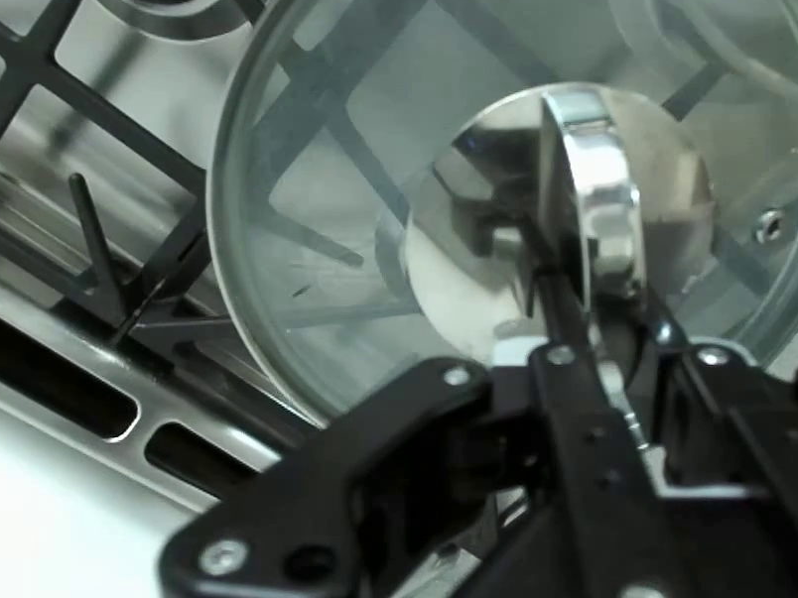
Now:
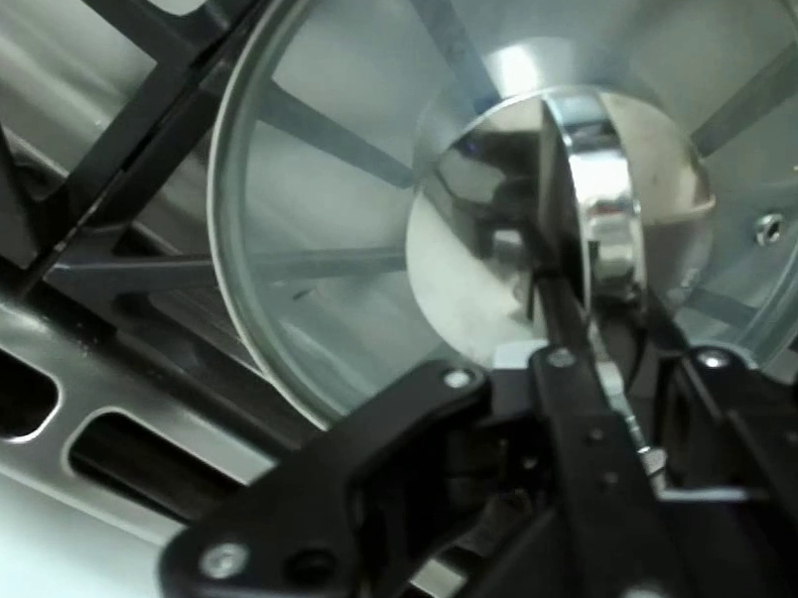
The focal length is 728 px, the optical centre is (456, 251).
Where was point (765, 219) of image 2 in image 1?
moved
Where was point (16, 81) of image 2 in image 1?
[104, 203]
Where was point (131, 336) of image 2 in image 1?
[184, 370]
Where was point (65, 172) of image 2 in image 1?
[141, 263]
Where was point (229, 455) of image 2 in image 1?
[251, 452]
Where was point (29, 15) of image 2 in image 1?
[116, 161]
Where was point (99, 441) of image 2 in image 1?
[162, 448]
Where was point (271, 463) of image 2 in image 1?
[280, 458]
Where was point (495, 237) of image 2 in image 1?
moved
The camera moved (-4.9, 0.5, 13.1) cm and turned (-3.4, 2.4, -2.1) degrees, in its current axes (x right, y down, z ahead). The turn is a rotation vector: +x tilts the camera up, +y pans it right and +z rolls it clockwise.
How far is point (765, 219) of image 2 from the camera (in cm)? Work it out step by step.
Same point in image 1: it moved, so can't triangulate
Depth ~ 20.6 cm
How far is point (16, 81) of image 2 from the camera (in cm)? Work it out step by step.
Same point in image 1: (104, 203)
Lens distortion: small
Without the rotation = (104, 203) rotated by (3.4, -2.4, 2.1) degrees = (66, 144)
Parallax in y = 144 - 81 = 63 px
Pixels from centre = 144 - 251 = -107 px
Depth = (focal length * move down - pixels from centre * move ahead) / parallax = (728 * 0.5 - (-107) * 13.1) / 63 = (364 - (-1401.7)) / 63 = 1765.7 / 63 = 28.0 cm
